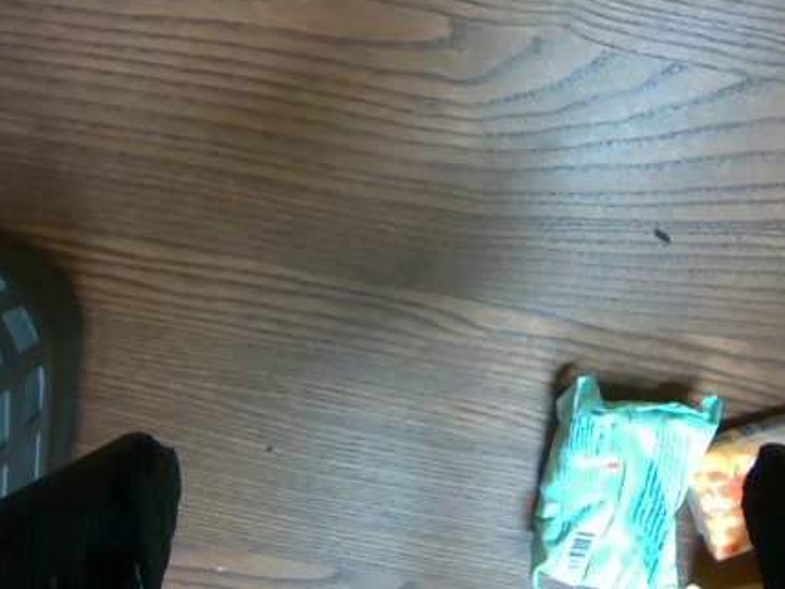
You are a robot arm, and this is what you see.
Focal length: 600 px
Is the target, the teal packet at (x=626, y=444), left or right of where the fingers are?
Right!
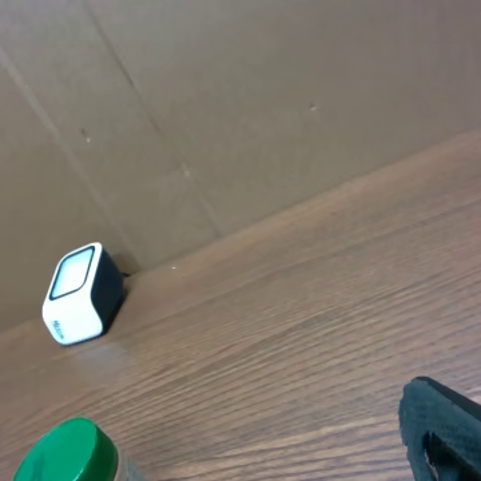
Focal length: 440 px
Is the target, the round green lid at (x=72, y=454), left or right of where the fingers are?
Left!
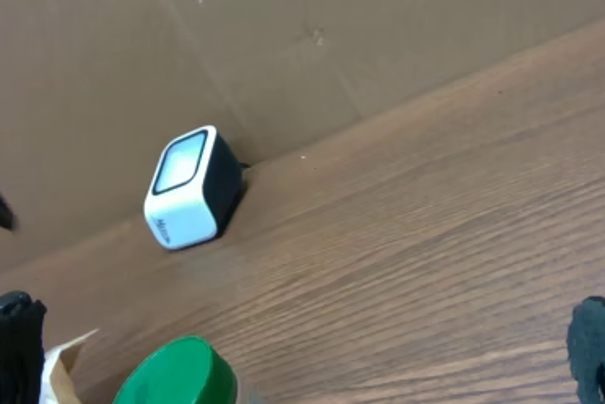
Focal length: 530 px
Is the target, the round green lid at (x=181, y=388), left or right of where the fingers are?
Left!
